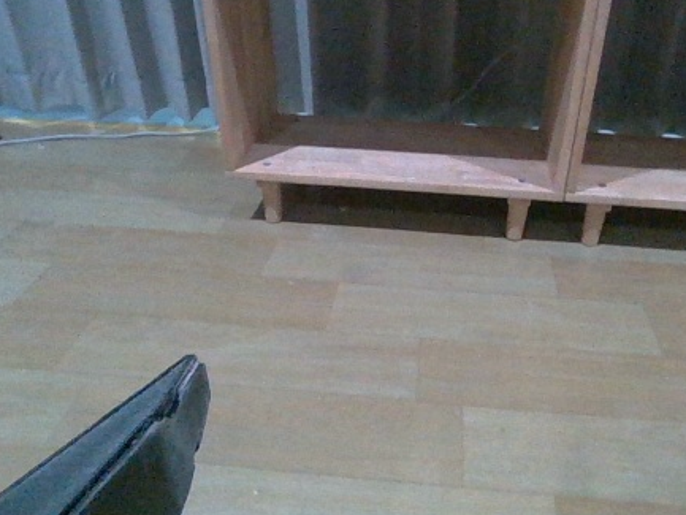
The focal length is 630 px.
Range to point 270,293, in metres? 1.020 m from the camera.
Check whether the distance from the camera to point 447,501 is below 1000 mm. Yes
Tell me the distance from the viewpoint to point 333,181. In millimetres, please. 1246 mm, roughly.
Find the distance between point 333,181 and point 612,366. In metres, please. I get 0.632 m.
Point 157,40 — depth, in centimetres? Maybe 142.0 cm.
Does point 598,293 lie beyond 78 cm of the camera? Yes
